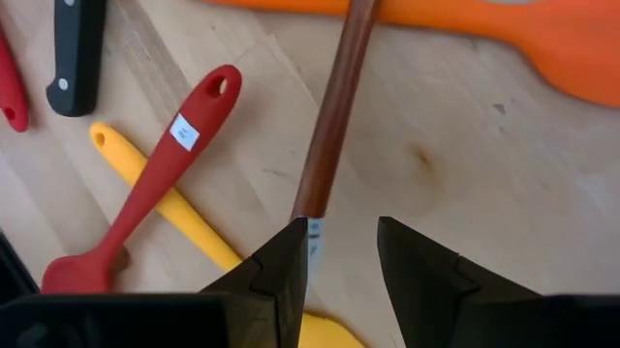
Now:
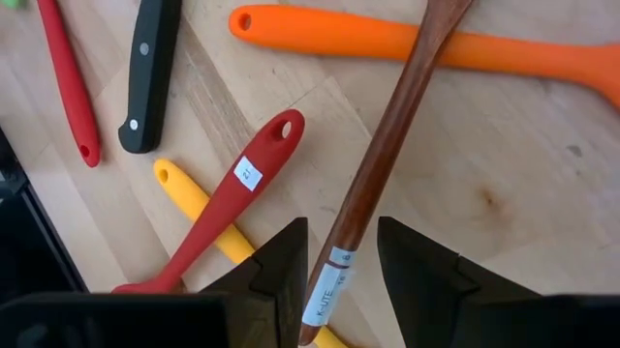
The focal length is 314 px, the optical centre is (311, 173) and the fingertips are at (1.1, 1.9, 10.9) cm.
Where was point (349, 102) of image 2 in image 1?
[290, 61]
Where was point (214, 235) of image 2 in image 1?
[154, 200]
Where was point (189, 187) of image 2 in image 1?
[128, 151]
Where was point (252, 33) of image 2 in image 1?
out of view
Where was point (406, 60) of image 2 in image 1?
[345, 15]
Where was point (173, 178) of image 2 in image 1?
[111, 142]
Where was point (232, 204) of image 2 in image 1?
[170, 166]
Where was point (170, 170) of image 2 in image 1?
[107, 134]
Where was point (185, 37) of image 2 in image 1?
out of view
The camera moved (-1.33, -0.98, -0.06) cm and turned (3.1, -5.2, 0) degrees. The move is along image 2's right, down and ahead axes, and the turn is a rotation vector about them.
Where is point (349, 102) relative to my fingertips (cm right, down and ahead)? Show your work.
In image 1: (290, 61)
Lens distortion: small
With the camera's turn undone = (290, 61) rotated by (-3.1, 5.2, 0) degrees = (319, 80)
Shift in x = 319 − 349 = -30 px
Pixels from centre = 319 − 311 = 8 px
Depth = (focal length × move right − pixels from centre × move ahead) ÷ shift = (314 × (-1.33) − 8 × (-0.06)) ÷ (-30) = (-417.62 − (-0.48)) ÷ (-30) = -417.14 ÷ (-30) = 13.9 cm
Right of the camera = (x − centre x) × depth ÷ focal length = (349 − 311) × 13.9 ÷ 314 = 1.7 cm
Down from the camera = (y − centre y) × depth ÷ focal length = (102 − 173) × 13.9 ÷ 314 = -3.1 cm
From the fingertips = (right, down, depth) − fingertips = (1.7, -3.1, 13.9) − (1.1, 1.9, 10.9) = (0.6, -5.0, 3.0) cm
Between the fingers? no
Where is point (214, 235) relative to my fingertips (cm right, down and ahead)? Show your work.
In image 1: (154, 200)
Lens distortion: small
With the camera's turn undone = (154, 200) rotated by (-3.1, 5.2, 0) degrees = (187, 216)
Shift in x = 187 − 214 = -27 px
Pixels from centre = 187 − 311 = -124 px
Depth = (focal length × move right − pixels from centre × move ahead) ÷ shift = (314 × (-1.33) − (-124) × (-0.06)) ÷ (-27) = (-417.62 − 7.44) ÷ (-27) = -425.06 ÷ (-27) = 15.7 cm
Right of the camera = (x − centre x) × depth ÷ focal length = (214 − 311) × 15.7 ÷ 314 = -4.8 cm
Down from the camera = (y − centre y) × depth ÷ focal length = (235 − 173) × 15.7 ÷ 314 = 3.1 cm
From the fingertips = (right, down, depth) − fingertips = (-4.8, 3.1, 15.7) − (1.1, 1.9, 10.9) = (-5.9, 1.2, 4.8) cm
Between the fingers? no
